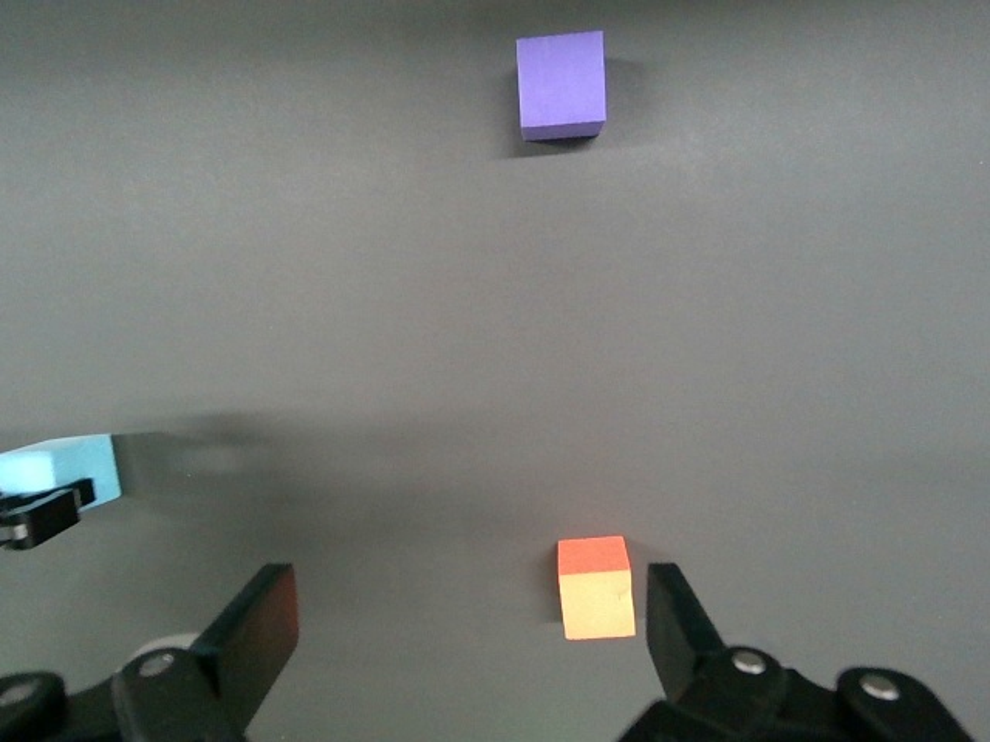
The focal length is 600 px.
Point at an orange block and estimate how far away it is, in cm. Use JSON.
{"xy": [593, 565], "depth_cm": 51.4}
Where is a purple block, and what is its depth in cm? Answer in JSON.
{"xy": [562, 68], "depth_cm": 42.6}
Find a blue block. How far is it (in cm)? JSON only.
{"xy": [50, 464], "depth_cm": 48.6}
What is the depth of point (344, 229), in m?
0.516
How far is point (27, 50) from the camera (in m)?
0.508
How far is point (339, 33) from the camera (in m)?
0.483
